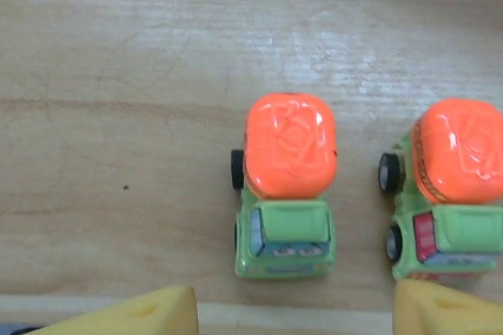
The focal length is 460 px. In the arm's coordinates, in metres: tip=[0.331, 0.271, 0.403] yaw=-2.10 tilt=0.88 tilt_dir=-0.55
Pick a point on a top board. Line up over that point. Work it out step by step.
Top board: at (136, 0)
Where the gripper would land: (290, 318)
Offset right in the picture ≈ -0.060 m
Offset up in the picture ≈ 0.118 m
Picture right, in the arm's axes = (cos(yaw), sin(yaw)) = (cos(-2.10), sin(-2.10)) = (-0.505, -0.863)
Picture up, in the arm's axes = (-sin(yaw), cos(yaw)) = (0.863, -0.505)
Move = offset right × picture right + offset up × picture up = -0.060 × (-0.505, -0.863) + 0.118 × (0.863, -0.505) = (0.132, -0.008) m
Goal = tip + move = (0.331, 0.271) + (0.132, -0.008) = (0.463, 0.263) m
Length of the move = √(0.132² + (-0.008)²) = 0.132 m
Lined up already (within 0.02 m)? 0.132 ≥ 0.02, so no
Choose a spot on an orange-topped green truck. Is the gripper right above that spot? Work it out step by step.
Orange-topped green truck: at (451, 165)
Where the gripper would land: (290, 318)
Offset right in the picture ≈ 0.043 m
Offset up in the picture ≈ 0.036 m
Picture right, in the arm's axes = (cos(yaw), sin(yaw)) = (cos(-2.10), sin(-2.10)) = (-0.505, -0.863)
Picture up, in the arm's axes = (-sin(yaw), cos(yaw)) = (0.863, -0.505)
Move = offset right × picture right + offset up × picture up = 0.043 × (-0.505, -0.863) + 0.036 × (0.863, -0.505) = (0.009, -0.055) m
Goal = tip + move = (0.331, 0.271) + (0.009, -0.055) = (0.340, 0.216) m
Length of the move = √(0.009² + (-0.055)²) = 0.056 m
Lined up (within 0.02 m)? 0.056 ≥ 0.02, so no
